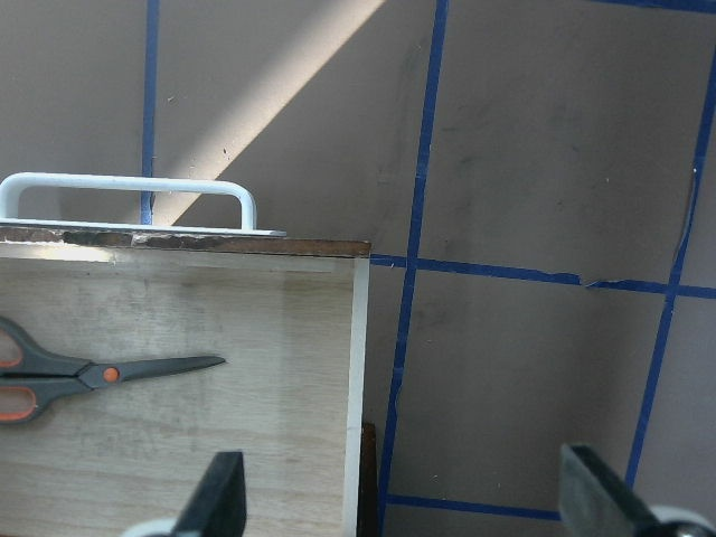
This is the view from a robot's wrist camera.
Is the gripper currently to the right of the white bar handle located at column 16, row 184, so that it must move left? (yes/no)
yes

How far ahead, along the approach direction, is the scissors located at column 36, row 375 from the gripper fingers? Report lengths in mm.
The forward distance from the fingertips along the approach axis to the scissors located at column 36, row 375 is 198 millimetres.

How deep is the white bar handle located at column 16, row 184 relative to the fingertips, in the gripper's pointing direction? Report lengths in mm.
Depth-wise, along the approach, the white bar handle located at column 16, row 184 lies in front of the fingers by 175 millimetres.

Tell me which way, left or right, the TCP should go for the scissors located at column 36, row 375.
Horizontally, the scissors located at column 36, row 375 is offset from the gripper to the left.

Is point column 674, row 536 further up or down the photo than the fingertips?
In the photo, point column 674, row 536 appears further down.

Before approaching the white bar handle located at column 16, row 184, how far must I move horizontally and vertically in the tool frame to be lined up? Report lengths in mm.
The sideways and vertical offset from the gripper's axis to the white bar handle located at column 16, row 184 is 231 millimetres left and 95 millimetres up.

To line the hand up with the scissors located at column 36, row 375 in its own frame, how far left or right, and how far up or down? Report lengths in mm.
The in-plane displacement from the gripper axis to the scissors located at column 36, row 375 amounts to 241 millimetres left and 37 millimetres down.

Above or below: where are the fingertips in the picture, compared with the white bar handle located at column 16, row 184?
In the picture, the fingertips are below the white bar handle located at column 16, row 184.

